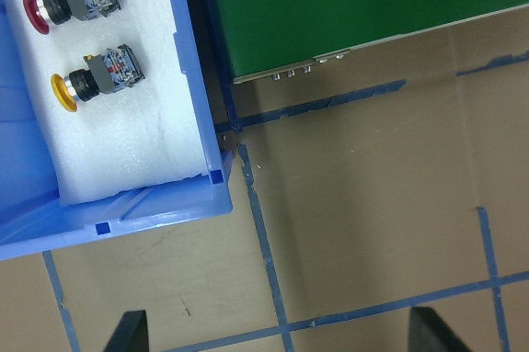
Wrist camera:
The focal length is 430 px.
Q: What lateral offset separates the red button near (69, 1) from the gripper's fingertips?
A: 0.171m to the left
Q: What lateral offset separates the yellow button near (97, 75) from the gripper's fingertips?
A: 0.148m to the left
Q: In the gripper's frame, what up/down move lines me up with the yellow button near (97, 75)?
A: 0.114m up
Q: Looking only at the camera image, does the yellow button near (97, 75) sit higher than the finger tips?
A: yes
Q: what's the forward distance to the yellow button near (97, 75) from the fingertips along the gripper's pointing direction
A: 0.249m
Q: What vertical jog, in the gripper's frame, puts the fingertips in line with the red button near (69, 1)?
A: 0.181m up
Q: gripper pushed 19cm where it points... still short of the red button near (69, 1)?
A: yes
